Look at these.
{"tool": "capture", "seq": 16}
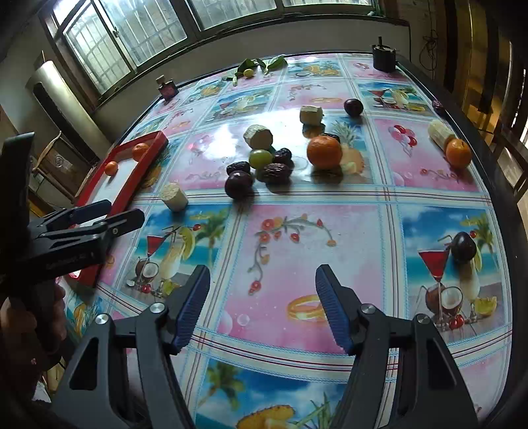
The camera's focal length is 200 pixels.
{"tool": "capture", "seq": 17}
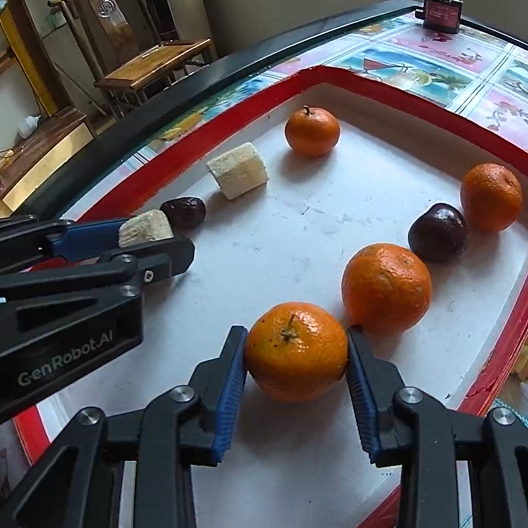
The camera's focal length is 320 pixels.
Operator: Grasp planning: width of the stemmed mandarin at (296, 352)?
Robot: Roughly 3.5cm.
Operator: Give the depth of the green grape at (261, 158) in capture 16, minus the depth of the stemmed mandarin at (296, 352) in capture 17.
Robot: 11.9cm.
